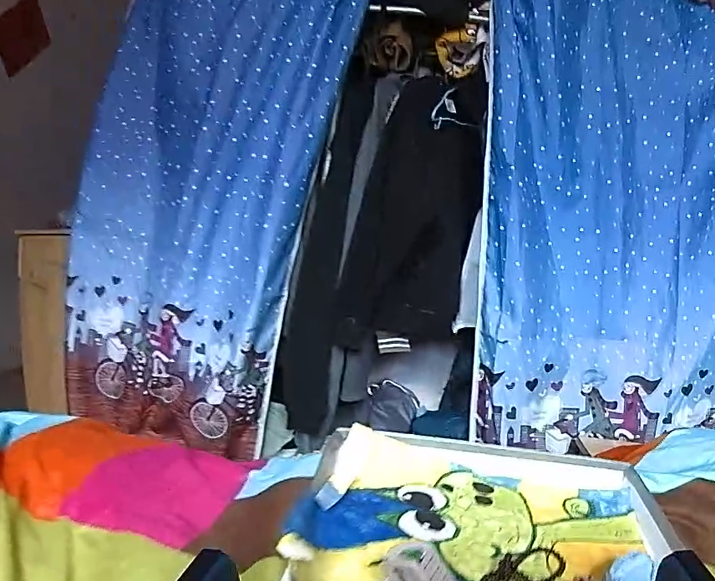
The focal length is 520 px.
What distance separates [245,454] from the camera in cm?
113.6

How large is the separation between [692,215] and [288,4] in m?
0.98

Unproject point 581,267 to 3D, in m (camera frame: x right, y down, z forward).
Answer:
(0.461, -0.062, 1.002)

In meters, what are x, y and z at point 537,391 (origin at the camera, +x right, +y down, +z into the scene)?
(0.381, 0.207, 1.024)

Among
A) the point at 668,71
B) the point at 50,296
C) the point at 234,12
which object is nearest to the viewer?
the point at 668,71

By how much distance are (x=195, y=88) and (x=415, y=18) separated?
1.652 feet

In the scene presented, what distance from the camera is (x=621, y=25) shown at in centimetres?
92.7

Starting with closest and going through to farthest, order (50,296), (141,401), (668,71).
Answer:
(668,71) → (141,401) → (50,296)

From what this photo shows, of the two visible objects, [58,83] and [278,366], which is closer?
[278,366]

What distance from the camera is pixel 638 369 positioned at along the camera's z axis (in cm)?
95.9

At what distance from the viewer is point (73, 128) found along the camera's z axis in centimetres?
222.9

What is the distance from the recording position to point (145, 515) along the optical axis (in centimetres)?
46.2

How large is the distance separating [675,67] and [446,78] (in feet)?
1.69

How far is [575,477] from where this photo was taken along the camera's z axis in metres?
0.52

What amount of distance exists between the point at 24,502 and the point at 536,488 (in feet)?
1.94

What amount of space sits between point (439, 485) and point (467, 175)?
758mm

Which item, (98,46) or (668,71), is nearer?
(668,71)

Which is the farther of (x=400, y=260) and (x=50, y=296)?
(x=50, y=296)

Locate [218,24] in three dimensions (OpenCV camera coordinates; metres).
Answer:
(-0.338, -0.630, 1.052)

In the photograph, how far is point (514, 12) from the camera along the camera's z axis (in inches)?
37.09

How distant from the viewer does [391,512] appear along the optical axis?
463 millimetres

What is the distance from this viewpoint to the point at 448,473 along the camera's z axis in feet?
1.73

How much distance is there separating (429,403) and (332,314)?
1.821ft
